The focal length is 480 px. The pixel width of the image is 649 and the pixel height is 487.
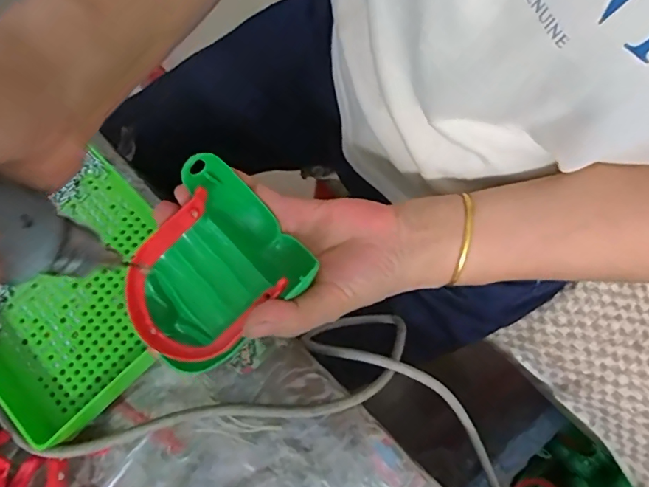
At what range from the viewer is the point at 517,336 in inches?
20.04

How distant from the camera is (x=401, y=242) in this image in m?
0.295

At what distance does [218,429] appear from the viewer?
32.2 centimetres

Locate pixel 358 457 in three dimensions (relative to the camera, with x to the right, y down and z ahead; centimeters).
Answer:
(2.2, 14.0, 31.4)

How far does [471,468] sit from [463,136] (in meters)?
0.437

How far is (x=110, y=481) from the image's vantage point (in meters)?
0.317

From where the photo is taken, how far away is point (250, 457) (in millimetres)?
317

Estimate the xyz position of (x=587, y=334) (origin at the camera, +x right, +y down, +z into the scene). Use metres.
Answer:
(0.262, 0.091, 0.479)

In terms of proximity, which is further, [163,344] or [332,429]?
[332,429]

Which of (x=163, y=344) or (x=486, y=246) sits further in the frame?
(x=486, y=246)

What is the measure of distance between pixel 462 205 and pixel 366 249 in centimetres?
6.9

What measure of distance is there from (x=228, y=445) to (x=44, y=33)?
26.0cm

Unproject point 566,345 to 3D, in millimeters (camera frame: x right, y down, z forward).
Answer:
(243, 103, 483)

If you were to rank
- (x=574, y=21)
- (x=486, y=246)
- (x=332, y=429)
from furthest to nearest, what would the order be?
(x=332, y=429) → (x=486, y=246) → (x=574, y=21)

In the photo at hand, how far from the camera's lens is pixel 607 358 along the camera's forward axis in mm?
470

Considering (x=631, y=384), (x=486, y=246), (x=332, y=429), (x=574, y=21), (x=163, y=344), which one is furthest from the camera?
(x=631, y=384)

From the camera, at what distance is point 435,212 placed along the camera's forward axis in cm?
30.5

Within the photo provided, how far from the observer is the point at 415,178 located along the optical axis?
1.179 feet

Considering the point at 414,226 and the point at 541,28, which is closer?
the point at 541,28

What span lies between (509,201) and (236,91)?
1.024ft

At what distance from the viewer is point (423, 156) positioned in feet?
1.109

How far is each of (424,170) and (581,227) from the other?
0.111m

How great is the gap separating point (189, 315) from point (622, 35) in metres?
0.241
